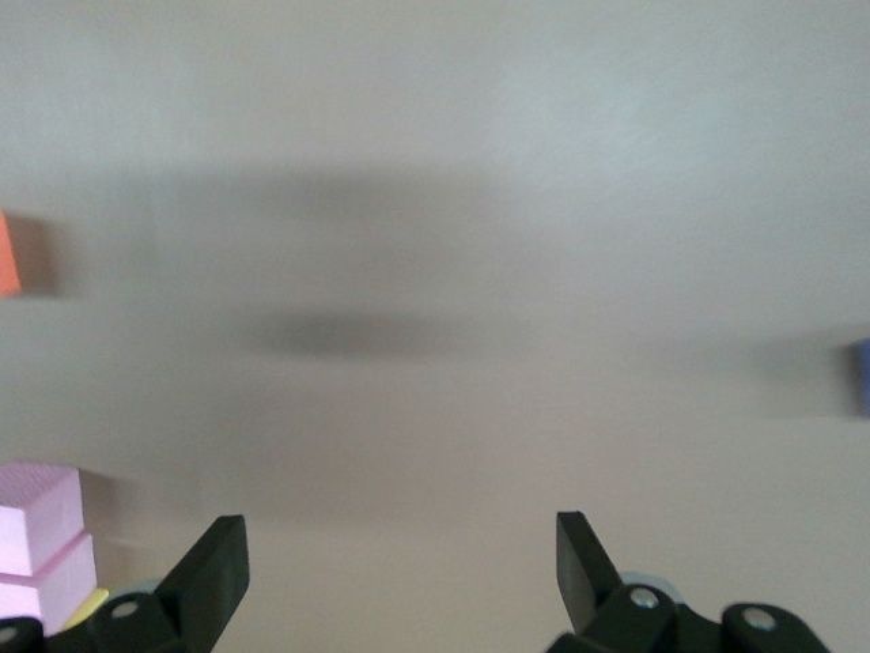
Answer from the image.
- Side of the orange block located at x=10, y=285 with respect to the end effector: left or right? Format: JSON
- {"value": "left"}
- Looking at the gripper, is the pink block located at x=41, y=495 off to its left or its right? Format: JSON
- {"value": "left"}
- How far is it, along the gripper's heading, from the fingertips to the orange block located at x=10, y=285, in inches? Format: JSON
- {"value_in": 9.5}
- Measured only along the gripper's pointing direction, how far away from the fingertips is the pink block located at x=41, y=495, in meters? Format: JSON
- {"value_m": 0.246}
